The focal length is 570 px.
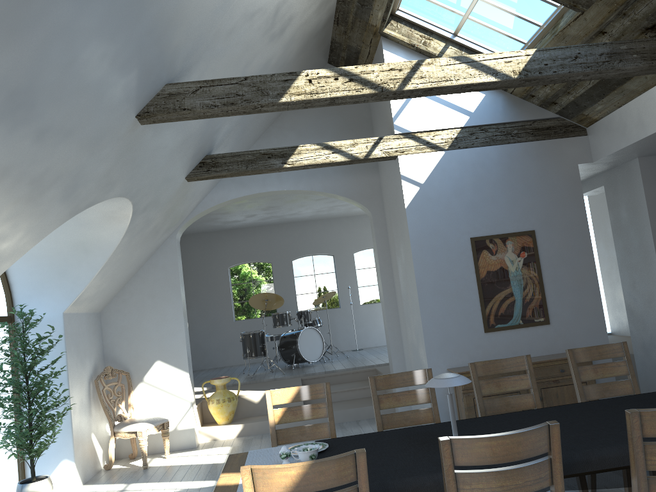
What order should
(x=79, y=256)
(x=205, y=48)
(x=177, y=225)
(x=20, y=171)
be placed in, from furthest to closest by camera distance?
(x=177, y=225) > (x=79, y=256) > (x=205, y=48) > (x=20, y=171)

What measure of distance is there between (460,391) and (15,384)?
168 inches

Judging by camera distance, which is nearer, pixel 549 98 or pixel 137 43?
pixel 137 43

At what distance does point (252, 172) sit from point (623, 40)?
12.4 feet

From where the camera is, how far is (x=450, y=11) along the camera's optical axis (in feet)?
19.7

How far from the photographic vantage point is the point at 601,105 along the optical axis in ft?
19.5

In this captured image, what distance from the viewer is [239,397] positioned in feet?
25.8

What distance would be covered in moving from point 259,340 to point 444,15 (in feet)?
20.4

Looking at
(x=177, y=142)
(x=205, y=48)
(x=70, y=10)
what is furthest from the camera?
(x=177, y=142)

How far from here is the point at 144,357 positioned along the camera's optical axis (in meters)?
7.13

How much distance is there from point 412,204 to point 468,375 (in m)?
1.91

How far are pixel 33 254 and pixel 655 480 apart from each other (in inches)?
224

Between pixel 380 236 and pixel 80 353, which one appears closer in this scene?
pixel 80 353

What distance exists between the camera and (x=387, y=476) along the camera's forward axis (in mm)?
2601

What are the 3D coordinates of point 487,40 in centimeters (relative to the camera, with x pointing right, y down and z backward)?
(174, -225, -621)

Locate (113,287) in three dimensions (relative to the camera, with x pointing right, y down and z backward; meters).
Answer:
(-2.59, 0.50, -6.86)

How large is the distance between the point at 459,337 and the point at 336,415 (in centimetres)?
223

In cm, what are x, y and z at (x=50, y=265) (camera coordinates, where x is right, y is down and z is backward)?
(-288, 20, -591)

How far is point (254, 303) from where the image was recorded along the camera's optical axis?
10006mm

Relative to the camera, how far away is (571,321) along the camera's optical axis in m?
6.23

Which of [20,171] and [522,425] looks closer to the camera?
[522,425]

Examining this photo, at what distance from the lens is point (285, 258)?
12548 mm

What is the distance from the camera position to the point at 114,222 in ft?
18.6
